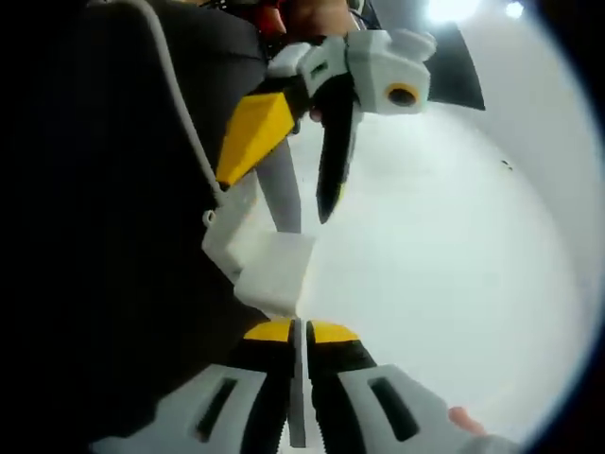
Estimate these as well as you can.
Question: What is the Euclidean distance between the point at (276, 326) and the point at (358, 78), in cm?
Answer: 17.6 centimetres.

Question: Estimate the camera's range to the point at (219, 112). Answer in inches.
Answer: 6.7 inches.

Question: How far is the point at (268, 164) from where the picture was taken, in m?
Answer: 0.363 metres.

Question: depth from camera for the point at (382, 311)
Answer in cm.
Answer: 53.0 centimetres.

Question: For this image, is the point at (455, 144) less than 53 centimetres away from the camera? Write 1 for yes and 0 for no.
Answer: 0

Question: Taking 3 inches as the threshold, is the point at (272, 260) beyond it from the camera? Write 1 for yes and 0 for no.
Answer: 1

